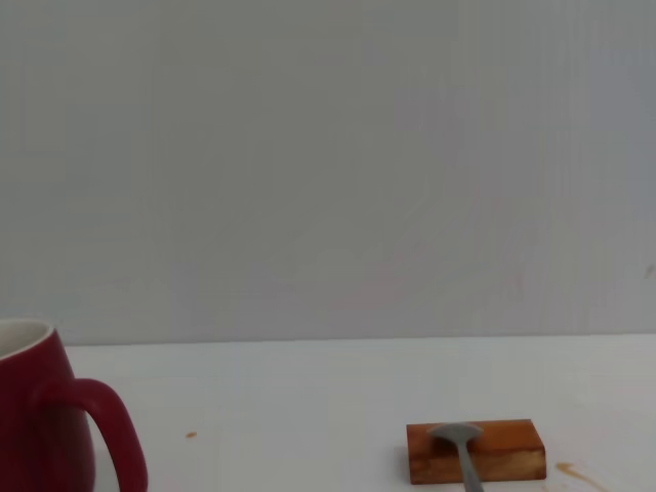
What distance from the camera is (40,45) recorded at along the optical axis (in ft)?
1.562

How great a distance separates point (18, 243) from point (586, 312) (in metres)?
0.458

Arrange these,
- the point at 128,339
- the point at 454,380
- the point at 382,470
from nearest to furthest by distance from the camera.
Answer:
the point at 382,470
the point at 454,380
the point at 128,339

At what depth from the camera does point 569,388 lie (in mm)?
382

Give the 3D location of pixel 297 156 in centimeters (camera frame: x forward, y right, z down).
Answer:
(46.5, -2.8, -6.8)

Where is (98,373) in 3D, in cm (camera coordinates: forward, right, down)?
(47.5, -17.9, 9.6)

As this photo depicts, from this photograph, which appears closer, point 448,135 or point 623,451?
point 623,451

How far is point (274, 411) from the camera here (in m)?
0.384

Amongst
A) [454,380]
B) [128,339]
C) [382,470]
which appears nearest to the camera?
[382,470]

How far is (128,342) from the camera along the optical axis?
1.746 feet

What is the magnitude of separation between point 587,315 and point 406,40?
9.40 inches

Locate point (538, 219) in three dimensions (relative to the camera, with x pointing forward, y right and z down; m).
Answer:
(0.451, 0.147, -0.020)

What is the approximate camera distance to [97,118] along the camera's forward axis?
1.582 feet

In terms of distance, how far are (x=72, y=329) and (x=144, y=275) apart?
0.088 metres

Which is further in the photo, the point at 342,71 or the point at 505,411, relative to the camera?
the point at 342,71

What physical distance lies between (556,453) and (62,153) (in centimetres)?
41.4

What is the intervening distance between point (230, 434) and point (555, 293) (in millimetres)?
256

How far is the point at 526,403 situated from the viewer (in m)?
0.369

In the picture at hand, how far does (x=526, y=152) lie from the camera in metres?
0.441

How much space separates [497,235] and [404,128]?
104 mm

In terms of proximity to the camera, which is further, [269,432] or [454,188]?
[454,188]

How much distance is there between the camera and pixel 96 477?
0.322m

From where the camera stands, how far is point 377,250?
47.4 cm
